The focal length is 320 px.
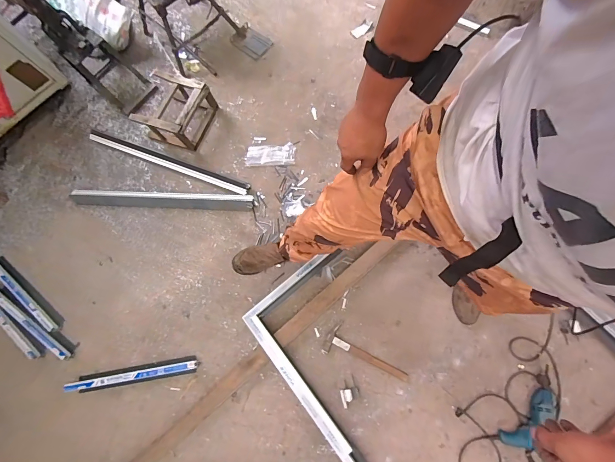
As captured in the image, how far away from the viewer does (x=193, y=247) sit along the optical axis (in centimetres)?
134.7

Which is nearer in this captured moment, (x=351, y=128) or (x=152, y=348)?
(x=351, y=128)

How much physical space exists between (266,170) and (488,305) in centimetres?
99.6

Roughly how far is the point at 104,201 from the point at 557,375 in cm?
189.6

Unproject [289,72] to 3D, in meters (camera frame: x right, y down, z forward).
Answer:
(-0.085, -0.736, 1.469)

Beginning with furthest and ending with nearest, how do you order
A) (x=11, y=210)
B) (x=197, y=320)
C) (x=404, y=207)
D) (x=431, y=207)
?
(x=11, y=210), (x=197, y=320), (x=404, y=207), (x=431, y=207)

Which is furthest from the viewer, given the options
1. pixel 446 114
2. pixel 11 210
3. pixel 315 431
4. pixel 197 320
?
pixel 11 210

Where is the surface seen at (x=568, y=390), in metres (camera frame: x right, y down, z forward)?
(0.891, 0.544, 1.083)

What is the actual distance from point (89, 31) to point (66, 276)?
1.027 meters

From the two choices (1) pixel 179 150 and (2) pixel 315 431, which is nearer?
(2) pixel 315 431

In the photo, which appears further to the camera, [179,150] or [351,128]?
[179,150]

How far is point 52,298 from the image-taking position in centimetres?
131.2

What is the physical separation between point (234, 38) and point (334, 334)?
1421mm

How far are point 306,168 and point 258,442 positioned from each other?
1.090 meters

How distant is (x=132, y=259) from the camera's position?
1349mm

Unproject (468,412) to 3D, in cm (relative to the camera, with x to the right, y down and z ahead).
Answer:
(57.4, 64.6, 112.9)

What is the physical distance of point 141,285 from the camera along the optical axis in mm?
1322

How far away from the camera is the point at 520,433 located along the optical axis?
1065 millimetres

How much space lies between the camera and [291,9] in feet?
4.875

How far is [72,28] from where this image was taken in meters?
1.276

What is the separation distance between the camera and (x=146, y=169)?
1437 millimetres

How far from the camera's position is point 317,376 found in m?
1.188

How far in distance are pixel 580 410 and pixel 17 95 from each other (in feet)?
8.156
